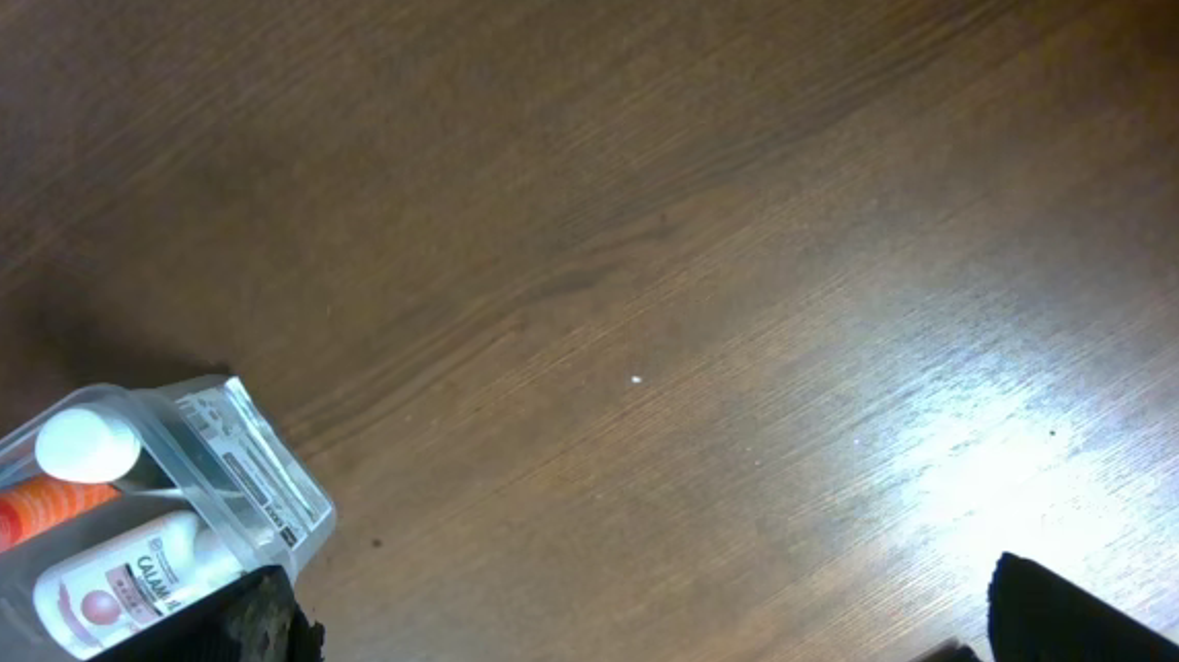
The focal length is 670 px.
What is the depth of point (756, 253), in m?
0.37
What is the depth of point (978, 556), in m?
0.41
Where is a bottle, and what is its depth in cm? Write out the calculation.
Location: (17, 512)
Opposite edges: (21, 485), (43, 531)
Apparent size = sqrt((43 - 21)^2 + (531 - 485)^2) = 51 px
Physical size: about 2.4 cm
Distance = focal length * physical size / apparent size = 670 * 2.4 / 51 = 31.5 cm
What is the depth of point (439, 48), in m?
0.35
